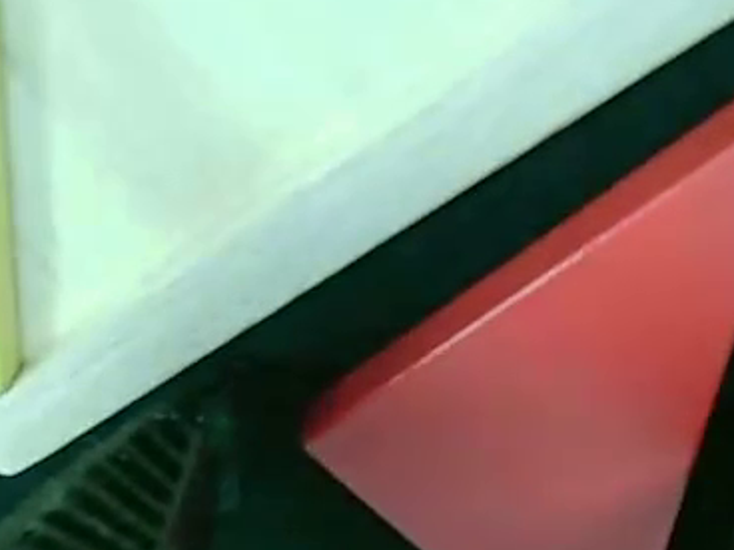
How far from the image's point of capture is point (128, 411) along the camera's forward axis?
123mm

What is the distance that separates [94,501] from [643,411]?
68 mm

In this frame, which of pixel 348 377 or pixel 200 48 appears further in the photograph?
pixel 348 377

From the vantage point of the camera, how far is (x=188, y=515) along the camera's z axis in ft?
0.337

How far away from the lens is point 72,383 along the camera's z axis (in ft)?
0.370

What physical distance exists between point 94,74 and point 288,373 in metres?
0.046

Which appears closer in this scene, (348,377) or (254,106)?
(254,106)

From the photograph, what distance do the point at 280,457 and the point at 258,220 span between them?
0.133 feet

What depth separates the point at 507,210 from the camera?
10.7cm

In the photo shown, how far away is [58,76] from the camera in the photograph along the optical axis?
0.307 feet

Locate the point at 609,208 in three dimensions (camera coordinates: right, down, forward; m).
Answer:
(0.028, -0.008, 0.106)

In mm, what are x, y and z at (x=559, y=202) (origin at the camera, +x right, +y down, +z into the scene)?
(22, -8, 106)

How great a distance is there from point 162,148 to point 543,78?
41mm

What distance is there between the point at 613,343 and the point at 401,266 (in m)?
0.028

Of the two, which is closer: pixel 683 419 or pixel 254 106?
pixel 254 106

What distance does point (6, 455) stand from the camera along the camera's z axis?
120 millimetres

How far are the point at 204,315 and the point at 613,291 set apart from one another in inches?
1.92

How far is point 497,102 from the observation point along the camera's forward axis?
94 mm

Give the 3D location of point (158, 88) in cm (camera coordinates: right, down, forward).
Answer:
(-2.2, -2.0, 9.5)

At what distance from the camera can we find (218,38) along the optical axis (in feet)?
0.302

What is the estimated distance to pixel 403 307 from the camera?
0.374ft
